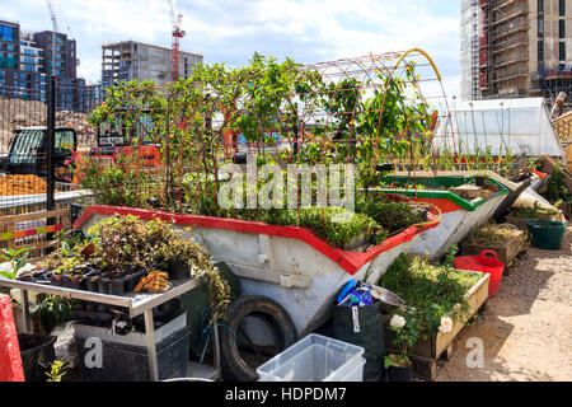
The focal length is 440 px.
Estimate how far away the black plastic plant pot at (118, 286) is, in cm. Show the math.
Opposite edges: (117, 278), (117, 295)
Real span ~ 11.6 cm
Apparent span = 295 - 278 = 17 px
Distance from the camera = focal length * real span / apparent span = 440 * 11.6 / 17 = 300.2 cm
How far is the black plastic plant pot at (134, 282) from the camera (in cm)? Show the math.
Opposite edges: (144, 269), (125, 292)
Real span ~ 20.8 cm
Apparent span = sqrt((144 - 125)**2 + (292 - 269)**2) = 30 px
Distance from the camera = focal length * real span / apparent span = 440 * 20.8 / 30 = 305.1 cm
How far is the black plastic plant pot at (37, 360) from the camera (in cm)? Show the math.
Opposite edges: (36, 334), (36, 381)
Real span ~ 33.6 cm
Apparent span = 381 - 334 = 47 px
Distance from the camera = focal length * real span / apparent span = 440 * 33.6 / 47 = 314.6 cm
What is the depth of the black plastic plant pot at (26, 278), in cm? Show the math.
Opposite edges: (16, 278), (33, 278)
Real span ~ 13.0 cm
Apparent span = 33 - 16 = 17 px
Distance from the camera = focal length * real span / apparent span = 440 * 13.0 / 17 = 336.5 cm
